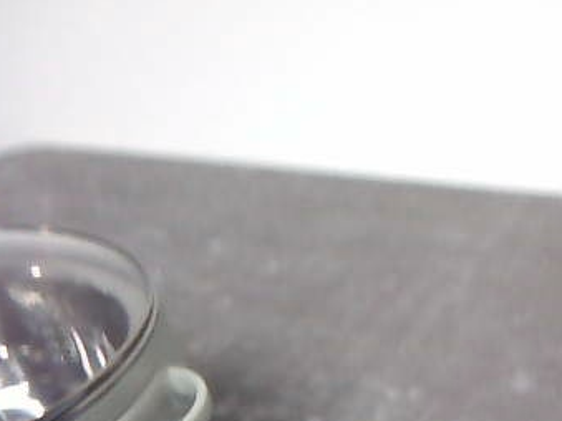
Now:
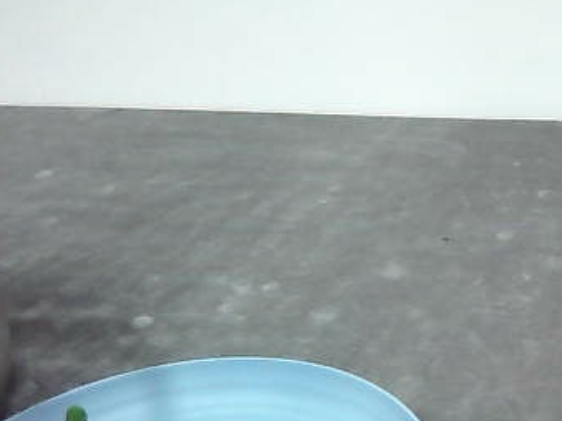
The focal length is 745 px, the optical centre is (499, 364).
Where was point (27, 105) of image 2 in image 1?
[191, 158]
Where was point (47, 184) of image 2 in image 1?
[219, 259]
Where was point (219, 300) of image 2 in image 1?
[374, 406]
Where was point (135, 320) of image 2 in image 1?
out of view
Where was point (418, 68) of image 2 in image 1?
[545, 148]
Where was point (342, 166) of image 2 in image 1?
[473, 251]
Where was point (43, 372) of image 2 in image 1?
out of view
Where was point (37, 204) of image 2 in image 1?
[213, 282]
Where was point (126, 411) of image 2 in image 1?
out of view
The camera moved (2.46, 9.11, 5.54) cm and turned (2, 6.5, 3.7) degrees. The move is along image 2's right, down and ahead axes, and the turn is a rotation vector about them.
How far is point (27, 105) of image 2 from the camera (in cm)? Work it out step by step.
Same point in image 1: (191, 158)
Lens distortion: small
With the camera's turn undone = (191, 158) rotated by (-2, -6.5, -3.7) degrees = (77, 199)
Disparity in y = 199 − 105 = 94 px
Pixels from centre = 199 − 364 = -165 px
Depth = (focal length × move down − pixels from centre × move ahead) ÷ disparity = (745 × 9.11 − (-165) × 5.54) ÷ 94 = (6786.95 − (-914.1)) ÷ 94 = 7701.05 ÷ 94 = 81.9 cm
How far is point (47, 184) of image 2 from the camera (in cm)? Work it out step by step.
Same point in image 1: (219, 259)
Lens distortion: small
With the camera's turn undone = (219, 259) rotated by (-2, -6.5, -3.7) degrees = (113, 303)
Disparity in y = 303 − 184 = 119 px
Pixels from centre = 303 − 364 = -61 px
Depth = (focal length × move down − pixels from centre × move ahead) ÷ disparity = (745 × 9.11 − (-61) × 5.54) ÷ 119 = (6786.95 − (-337.94)) ÷ 119 = 7124.89 ÷ 119 = 59.9 cm
